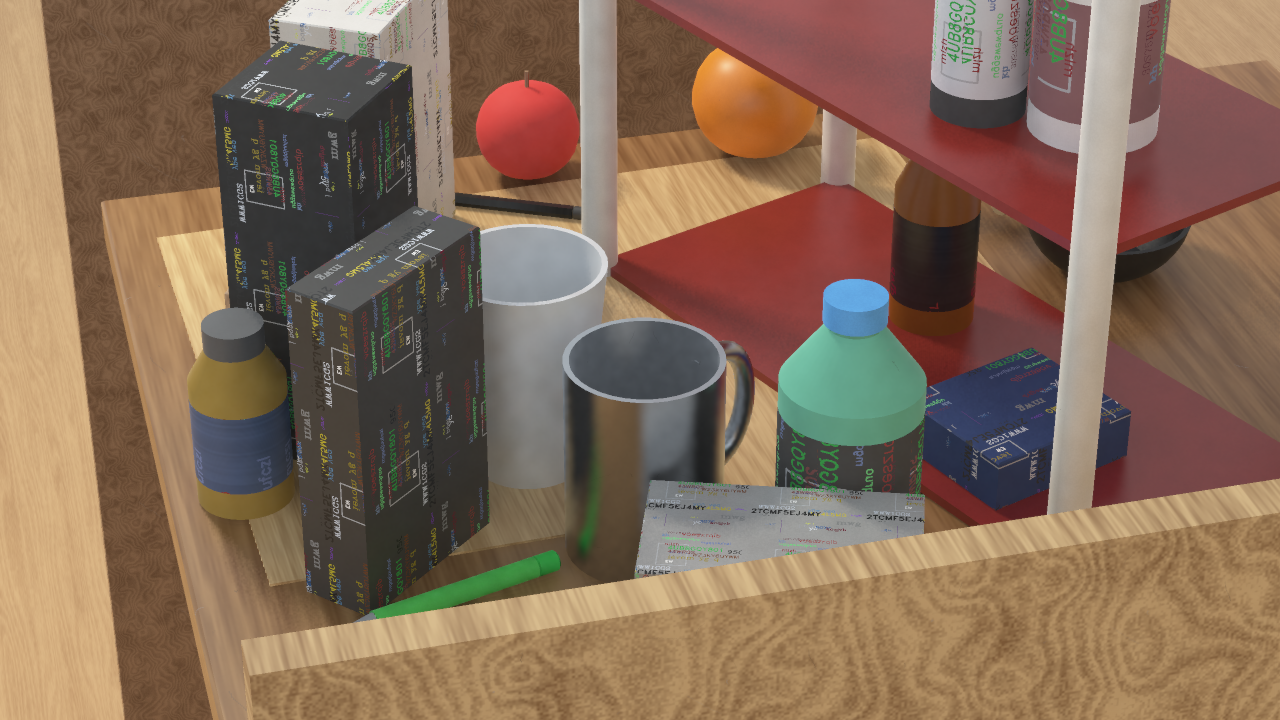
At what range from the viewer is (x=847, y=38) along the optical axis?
147.4cm

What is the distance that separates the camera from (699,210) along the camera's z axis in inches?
67.00

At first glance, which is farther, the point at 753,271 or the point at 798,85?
the point at 753,271

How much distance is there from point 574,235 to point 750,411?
124 mm

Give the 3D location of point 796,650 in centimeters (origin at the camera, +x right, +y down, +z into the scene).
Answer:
(5.4, 10.1, 101.3)

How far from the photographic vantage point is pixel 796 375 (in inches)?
52.63

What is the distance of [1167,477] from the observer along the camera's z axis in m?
1.452

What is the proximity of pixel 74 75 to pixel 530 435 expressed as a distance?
661 mm

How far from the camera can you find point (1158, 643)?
1.056 meters

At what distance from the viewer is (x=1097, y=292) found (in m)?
1.283

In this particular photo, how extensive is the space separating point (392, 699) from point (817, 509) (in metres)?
0.385

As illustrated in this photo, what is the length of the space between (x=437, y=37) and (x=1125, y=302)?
409 mm

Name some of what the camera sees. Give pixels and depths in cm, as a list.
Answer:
- pencil (518, 206): 169.4 cm
- cup (533, 342): 139.7 cm

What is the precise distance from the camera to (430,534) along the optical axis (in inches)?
54.43

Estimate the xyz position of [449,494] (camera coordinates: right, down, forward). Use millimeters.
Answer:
(-91, 64, 1387)

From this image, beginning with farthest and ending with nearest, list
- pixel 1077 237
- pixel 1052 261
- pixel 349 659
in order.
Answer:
pixel 1052 261, pixel 1077 237, pixel 349 659

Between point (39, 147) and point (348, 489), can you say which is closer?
point (348, 489)

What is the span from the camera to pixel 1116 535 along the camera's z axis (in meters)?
1.027
